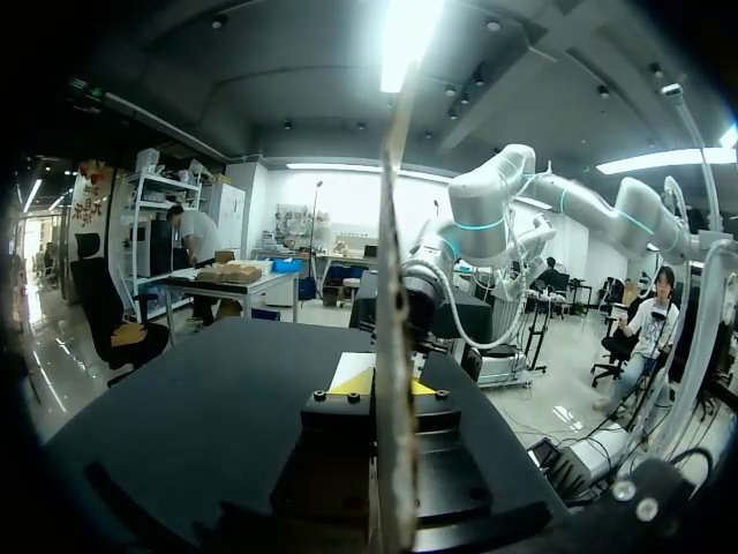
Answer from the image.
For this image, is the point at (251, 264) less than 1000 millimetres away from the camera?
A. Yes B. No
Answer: B. No
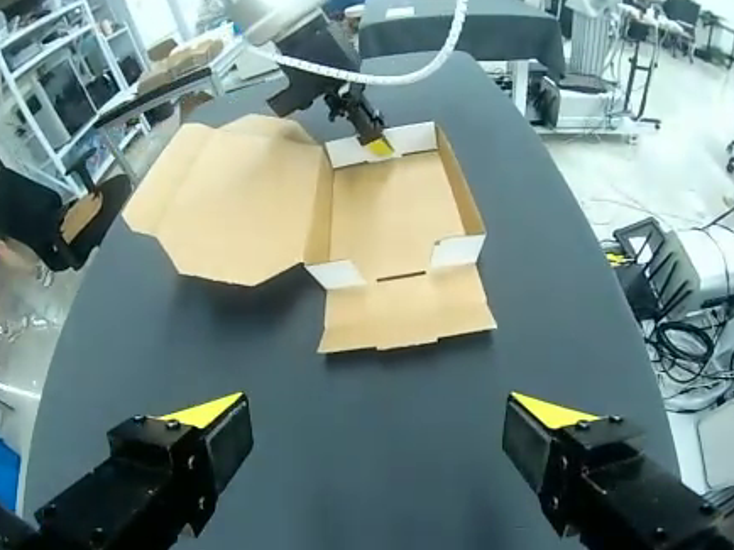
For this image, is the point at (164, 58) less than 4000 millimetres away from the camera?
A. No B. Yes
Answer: B. Yes
